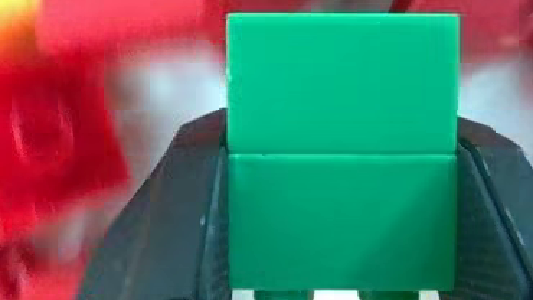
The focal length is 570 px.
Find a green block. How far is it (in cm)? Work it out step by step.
Position in the image: (343, 146)
Edge pixels: (342, 13), (342, 289)
Size in the image = 289 - 13 = 276 px
Actual size ≈ 3.8 cm
Depth = focal length × actual size / size in the image = 570 × 3.8 / 276 = 7.8 cm
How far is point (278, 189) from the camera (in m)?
0.078
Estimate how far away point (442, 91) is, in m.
0.078
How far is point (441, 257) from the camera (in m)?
0.077
